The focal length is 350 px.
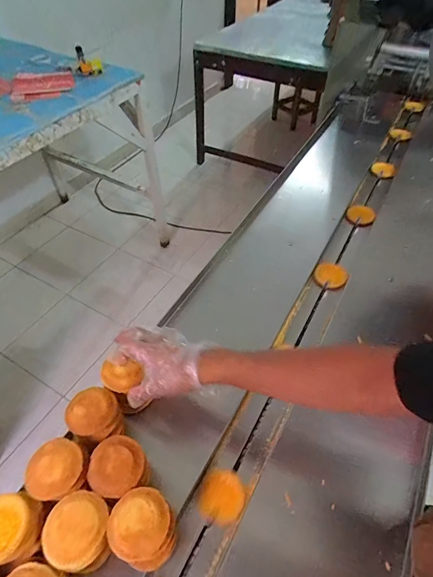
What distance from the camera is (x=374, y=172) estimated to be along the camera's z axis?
1.060 metres

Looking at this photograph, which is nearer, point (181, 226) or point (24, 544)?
point (24, 544)

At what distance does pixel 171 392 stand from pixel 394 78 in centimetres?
162.2

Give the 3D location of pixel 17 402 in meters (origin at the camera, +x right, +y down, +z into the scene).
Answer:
(-0.798, 0.457, 1.392)

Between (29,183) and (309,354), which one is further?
(29,183)

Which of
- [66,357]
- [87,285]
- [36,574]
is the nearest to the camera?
[36,574]

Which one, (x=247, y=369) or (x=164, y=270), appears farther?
(x=164, y=270)

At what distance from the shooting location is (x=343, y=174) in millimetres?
1371

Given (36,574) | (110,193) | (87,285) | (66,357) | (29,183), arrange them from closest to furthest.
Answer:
1. (36,574)
2. (66,357)
3. (87,285)
4. (29,183)
5. (110,193)

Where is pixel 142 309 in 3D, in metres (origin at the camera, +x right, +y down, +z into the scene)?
(-0.365, 0.103, 1.700)

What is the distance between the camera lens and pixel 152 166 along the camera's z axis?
1.586 m

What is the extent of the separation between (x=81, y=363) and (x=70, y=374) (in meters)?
0.062

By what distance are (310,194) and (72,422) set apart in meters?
0.818

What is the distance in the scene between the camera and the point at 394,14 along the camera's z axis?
28.1cm

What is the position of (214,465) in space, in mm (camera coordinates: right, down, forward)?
(-3, 287, 562)

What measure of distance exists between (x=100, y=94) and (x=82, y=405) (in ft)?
3.476

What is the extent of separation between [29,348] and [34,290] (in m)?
0.393

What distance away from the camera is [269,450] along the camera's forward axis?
570 millimetres

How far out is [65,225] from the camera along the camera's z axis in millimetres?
2047

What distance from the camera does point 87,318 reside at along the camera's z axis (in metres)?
1.629

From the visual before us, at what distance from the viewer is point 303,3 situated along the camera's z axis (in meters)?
1.896

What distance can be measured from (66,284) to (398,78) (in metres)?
1.817

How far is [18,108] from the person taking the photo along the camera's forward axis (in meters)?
1.082
